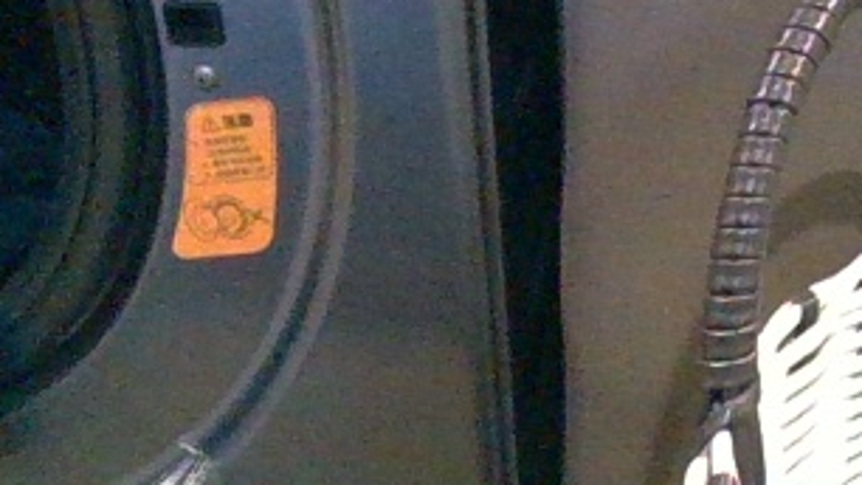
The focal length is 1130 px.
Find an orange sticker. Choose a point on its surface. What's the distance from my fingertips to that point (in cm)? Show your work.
Where the fingertips would meet: at (655, 474), depth ≈ 10.0 cm
Orange sticker: at (232, 153), depth ≈ 37.6 cm
Forward = object depth - fingertip depth = 37.6 - 10.0 = 27.6 cm
Right of the fingertips ≈ -12.0 cm
Down from the fingertips ≈ -4.5 cm
Straight-line distance = √(forward² + right² + down²) = √(27.6² + (-12.0)² + (-4.5)²) = 30.4 cm
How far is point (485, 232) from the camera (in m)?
0.392
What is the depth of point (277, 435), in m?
0.432
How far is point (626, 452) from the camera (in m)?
0.455
